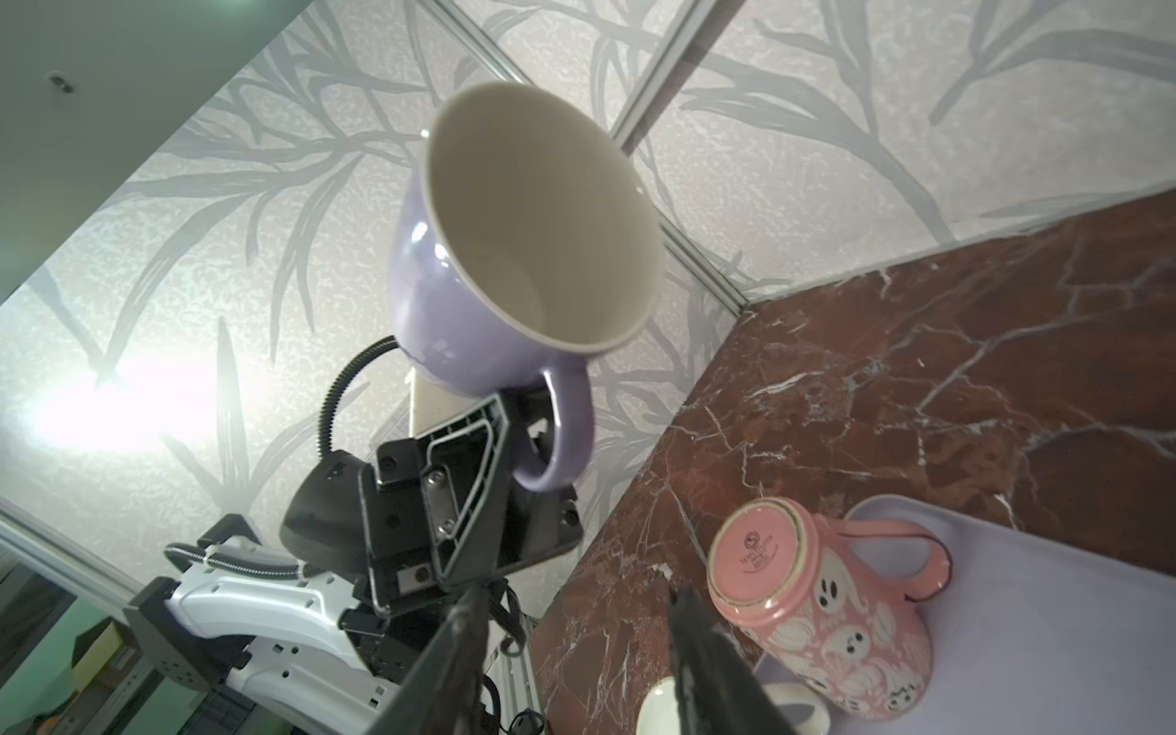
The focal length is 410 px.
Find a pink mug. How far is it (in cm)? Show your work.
Location: (821, 610)
Endpoints: (706, 583), (927, 629)
Apparent size = √((927 − 706)² + (629 − 583)²) = 226 px
Actual size ≈ 14.3 cm
Depth = focal length × actual size ÷ apparent size = 410 × 14.3 ÷ 226 = 25.9 cm
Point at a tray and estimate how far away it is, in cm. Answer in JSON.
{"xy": [1049, 637], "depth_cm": 22.9}
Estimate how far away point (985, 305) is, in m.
0.392
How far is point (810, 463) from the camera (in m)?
0.444
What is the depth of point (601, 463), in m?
0.830
